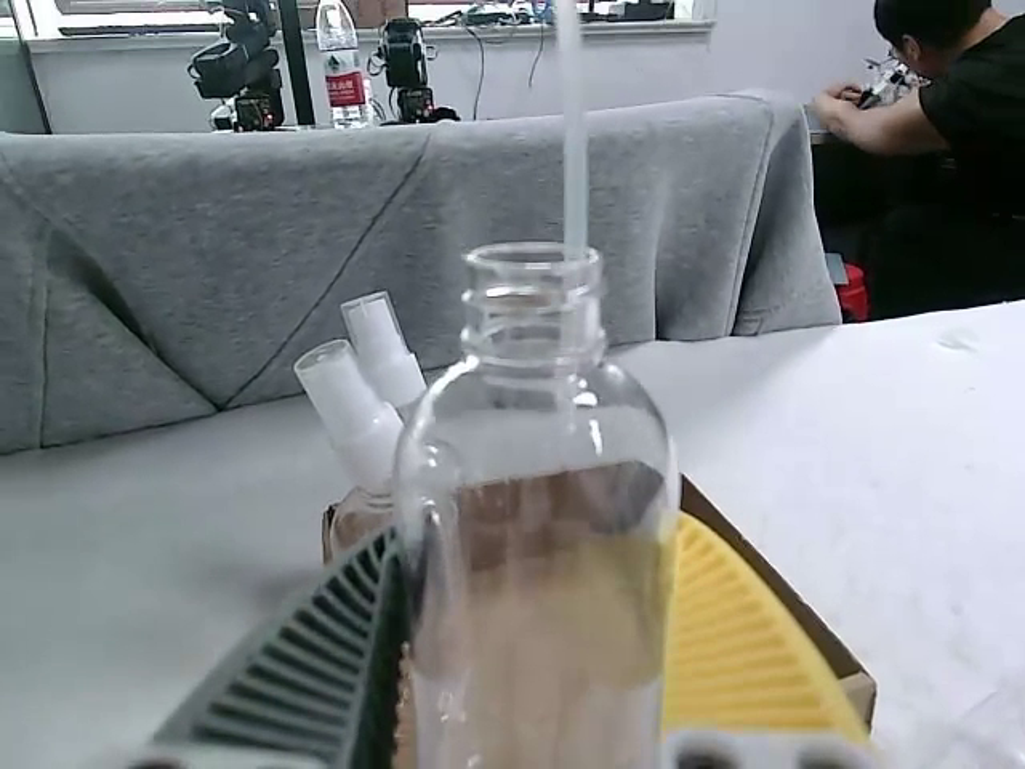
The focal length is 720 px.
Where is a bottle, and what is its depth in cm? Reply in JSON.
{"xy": [535, 519], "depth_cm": 9.3}
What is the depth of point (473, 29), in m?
2.028
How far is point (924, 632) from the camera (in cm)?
27.3
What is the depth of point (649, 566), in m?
0.096
